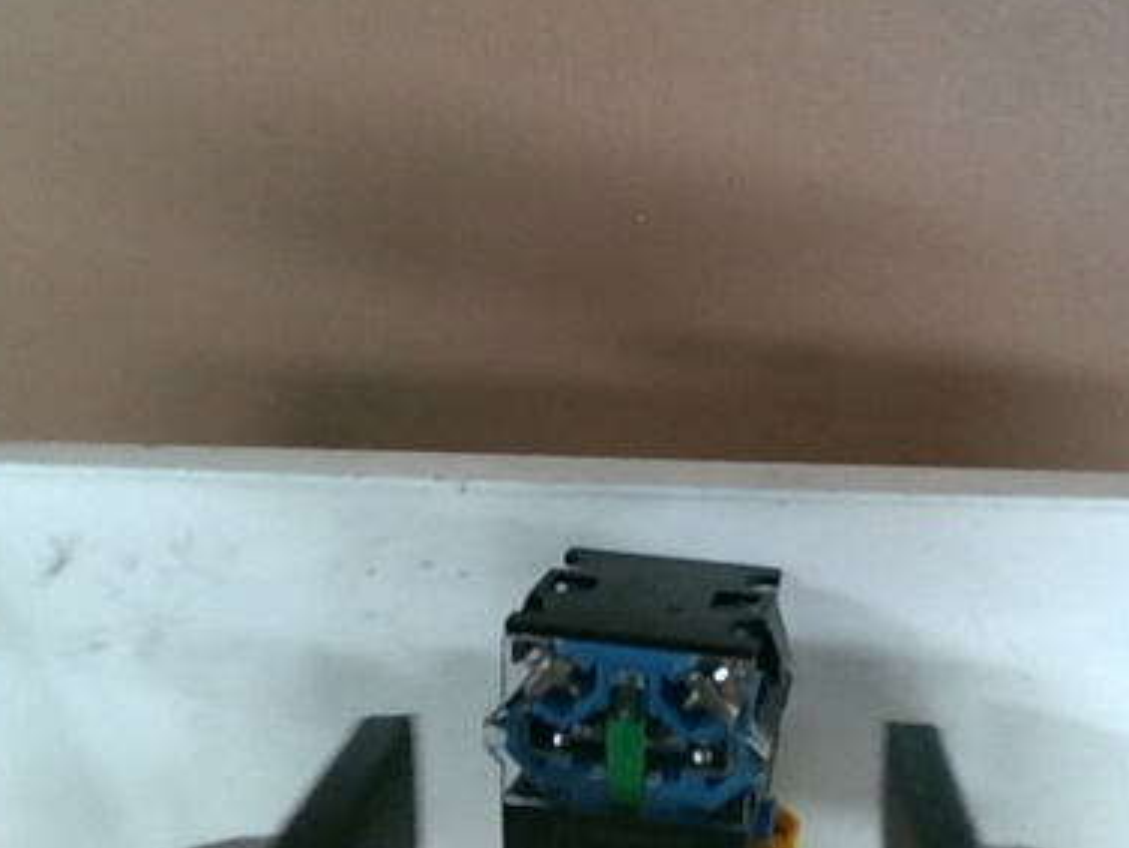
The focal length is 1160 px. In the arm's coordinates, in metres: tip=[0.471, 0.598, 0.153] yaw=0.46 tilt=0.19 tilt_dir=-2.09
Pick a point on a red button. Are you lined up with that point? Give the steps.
Red button: pixel (639, 783)
Spot straight below the gripper: (656, 771)
Error right in the picture ≈ 0.001 m
Error up in the picture ≈ 0.007 m
Picture right, in the arm's axes = (cos(yaw), sin(yaw)) = (cos(0.46), sin(0.46)) = (0.896, 0.444)
Picture up, in the arm's axes = (-sin(yaw), cos(yaw)) = (-0.444, 0.896)
Move = error right · picture right + error up · picture up = 0.001 · (0.896, 0.444) + 0.007 · (-0.444, 0.896) = (-0.002, 0.007) m
Target = tip + move = (0.471, 0.598) + (-0.002, 0.007) = (0.469, 0.605) m
Length of the move = √((-0.002)² + 0.007²) = 0.007 m
Lined up (within 0.02 m)? 0.007 < 0.02, so yes
